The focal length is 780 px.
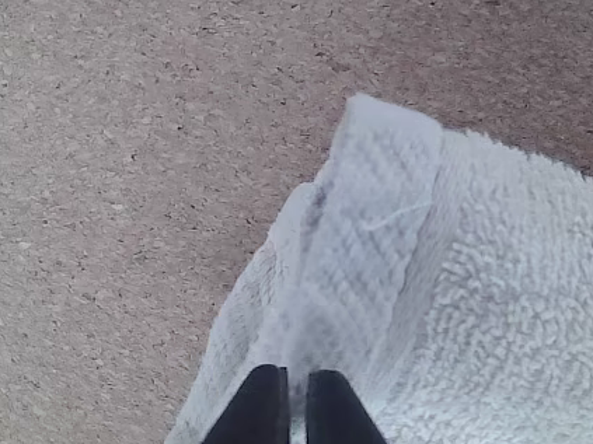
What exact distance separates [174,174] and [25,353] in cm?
5.3

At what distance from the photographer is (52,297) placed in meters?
0.159

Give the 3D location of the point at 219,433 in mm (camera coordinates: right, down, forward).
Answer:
(-7, 20, 72)

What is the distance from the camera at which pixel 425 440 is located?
14.7 centimetres

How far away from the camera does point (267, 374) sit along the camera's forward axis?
91mm

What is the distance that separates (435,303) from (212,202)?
0.049 m

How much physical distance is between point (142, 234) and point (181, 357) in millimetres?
27

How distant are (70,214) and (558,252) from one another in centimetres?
10.0

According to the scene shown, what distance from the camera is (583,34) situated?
149mm

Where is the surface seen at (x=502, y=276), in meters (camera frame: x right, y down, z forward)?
(0.040, 0.011, 0.146)

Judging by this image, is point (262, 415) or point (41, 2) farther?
point (41, 2)

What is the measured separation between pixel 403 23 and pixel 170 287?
0.072 meters

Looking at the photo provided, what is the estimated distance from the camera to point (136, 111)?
155 mm

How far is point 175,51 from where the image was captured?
153 mm

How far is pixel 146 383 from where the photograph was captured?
0.526 ft

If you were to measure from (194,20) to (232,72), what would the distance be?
14 millimetres

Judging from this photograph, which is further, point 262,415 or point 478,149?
point 478,149

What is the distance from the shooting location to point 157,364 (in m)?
0.160

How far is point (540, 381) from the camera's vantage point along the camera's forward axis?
0.147m

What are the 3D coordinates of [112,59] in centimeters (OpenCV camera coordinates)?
(-3.8, -3.4, 15.4)
